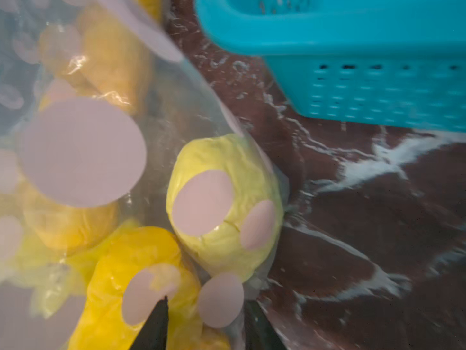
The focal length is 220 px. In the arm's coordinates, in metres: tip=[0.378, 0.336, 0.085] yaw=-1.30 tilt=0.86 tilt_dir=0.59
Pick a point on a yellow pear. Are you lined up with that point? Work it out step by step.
Yellow pear: pixel (188, 320)
Spot straight below the gripper: (239, 295)
Gap right in the image ≈ -0.010 m
Gap up in the image ≈ -0.005 m
Image right, in the arm's axes = (cos(yaw), sin(yaw)) = (cos(-1.30), sin(-1.30)) = (0.267, -0.964)
Image up, in the arm's axes = (-sin(yaw), cos(yaw)) = (0.964, 0.267)
Move = gap right × image right + gap up × image up = -0.010 × (0.267, -0.964) + (-0.005) × (0.964, 0.267) = (-0.007, 0.008) m
Goal = tip + move = (0.378, 0.336) + (-0.007, 0.008) = (0.371, 0.344) m
Length of the move = √((-0.007)² + 0.008²) = 0.011 m
Lined up (within 0.02 m)? 0.011 < 0.02, so yes
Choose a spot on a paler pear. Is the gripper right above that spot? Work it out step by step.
Paler pear: pixel (222, 198)
Spot straight below the gripper: (239, 295)
Gap right in the image ≈ 0.010 m (measured parallel to the ground, though from here the point appears left of the landing spot)
Gap up in the image ≈ 0.045 m
Image right, in the arm's axes = (cos(yaw), sin(yaw)) = (cos(-1.30), sin(-1.30)) = (0.267, -0.964)
Image up, in the arm's axes = (-sin(yaw), cos(yaw)) = (0.964, 0.267)
Move = gap right × image right + gap up × image up = 0.010 × (0.267, -0.964) + 0.045 × (0.964, 0.267) = (0.046, 0.002) m
Goal = tip + move = (0.378, 0.336) + (0.046, 0.002) = (0.424, 0.338) m
Length of the move = √(0.046² + 0.002²) = 0.046 m
Lined up (within 0.02 m)? 0.046 ≥ 0.02, so no
